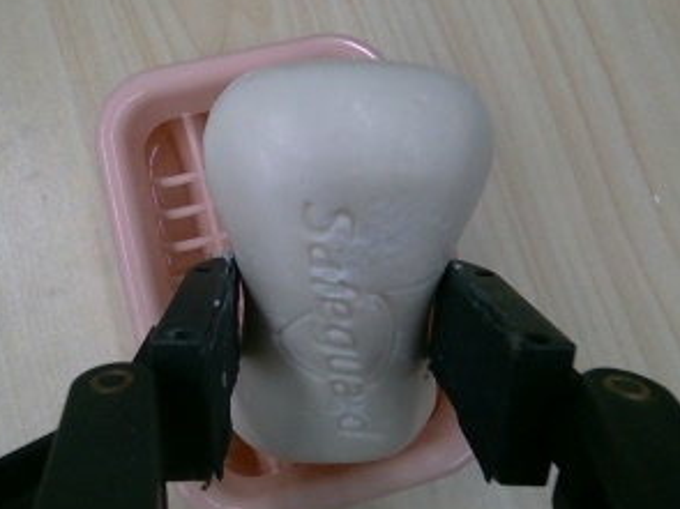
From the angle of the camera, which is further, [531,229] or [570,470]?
[531,229]

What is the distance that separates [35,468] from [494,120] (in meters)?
0.169

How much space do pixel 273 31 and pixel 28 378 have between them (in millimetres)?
138

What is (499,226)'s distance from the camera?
0.175m

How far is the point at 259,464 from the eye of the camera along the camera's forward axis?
0.399 feet

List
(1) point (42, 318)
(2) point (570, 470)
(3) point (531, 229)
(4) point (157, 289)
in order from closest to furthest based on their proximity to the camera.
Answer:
(2) point (570, 470) → (4) point (157, 289) → (1) point (42, 318) → (3) point (531, 229)

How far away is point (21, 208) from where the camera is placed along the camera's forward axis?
0.149 meters

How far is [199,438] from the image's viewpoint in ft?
0.232

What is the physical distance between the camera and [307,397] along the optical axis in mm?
92

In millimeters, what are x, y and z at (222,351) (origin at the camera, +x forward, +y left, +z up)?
(79, 19, -16)

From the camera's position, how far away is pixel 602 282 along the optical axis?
17.8 centimetres

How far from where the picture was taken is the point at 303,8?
176 mm

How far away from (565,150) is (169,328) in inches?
6.29

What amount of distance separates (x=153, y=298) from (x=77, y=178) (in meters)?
0.061

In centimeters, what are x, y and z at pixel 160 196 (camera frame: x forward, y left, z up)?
(13.0, 4.8, 1.5)

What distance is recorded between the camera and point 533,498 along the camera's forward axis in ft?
0.533

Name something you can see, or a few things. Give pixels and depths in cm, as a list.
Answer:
- pink soap dish (134,155): 12.6 cm

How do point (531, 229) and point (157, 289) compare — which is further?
point (531, 229)
